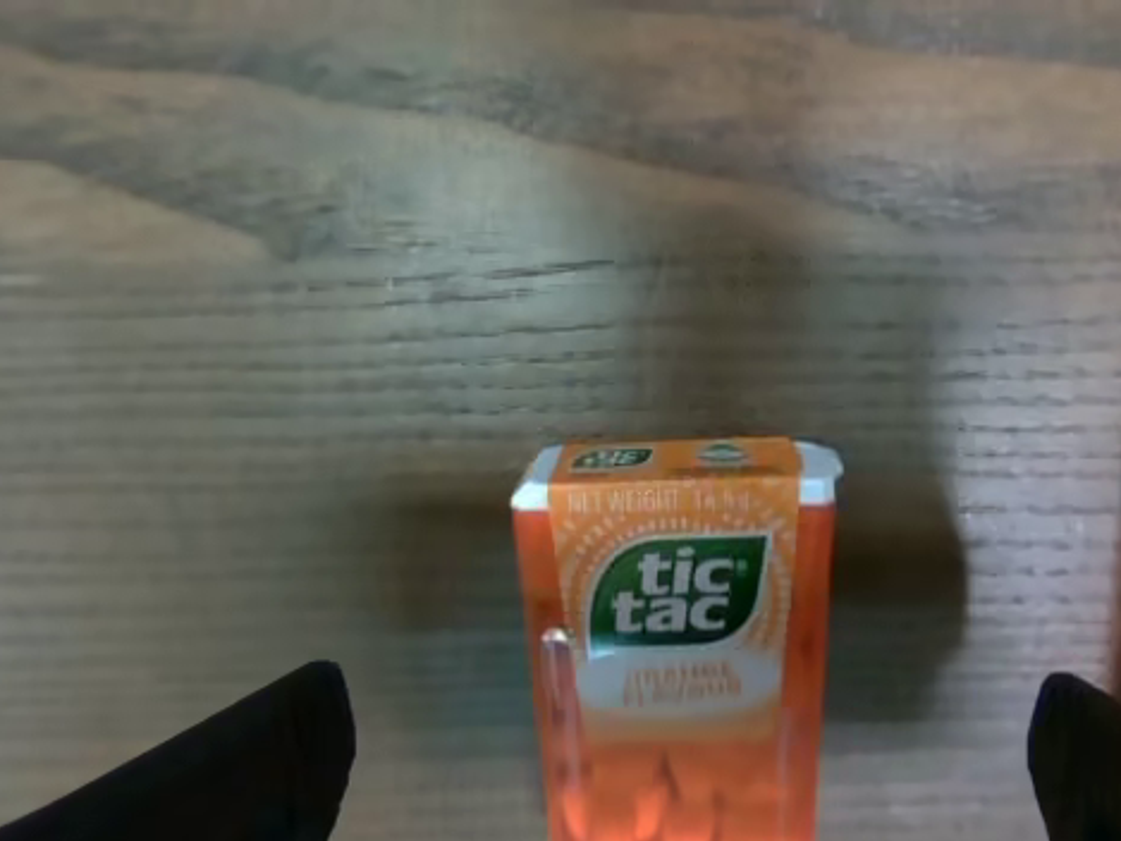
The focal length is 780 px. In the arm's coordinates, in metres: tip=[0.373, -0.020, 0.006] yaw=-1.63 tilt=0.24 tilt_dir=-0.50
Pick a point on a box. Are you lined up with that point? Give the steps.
Box: at (672, 634)
Where the gripper would land: (675, 716)
Gap right in the image ≈ 0.000 m
Gap up in the image ≈ 0.012 m
Image right, in the arm's axes = (cos(yaw), sin(yaw)) = (cos(-1.63), sin(-1.63)) = (-0.059, -0.998)
Image up, in the arm's axes = (-sin(yaw), cos(yaw)) = (0.998, -0.059)
Move = gap right * image right + gap up * image up = 0.000 * (-0.059, -0.998) + 0.012 * (0.998, -0.059) = (0.012, -0.001) m
New position = tip + move = (0.373, -0.020) + (0.012, -0.001) = (0.385, -0.021) m
Length of the move = sqrt(0.012^2 + (-0.001)^2) = 0.012 m
Lined up (within 0.02 m)? 0.012 < 0.02, so yes
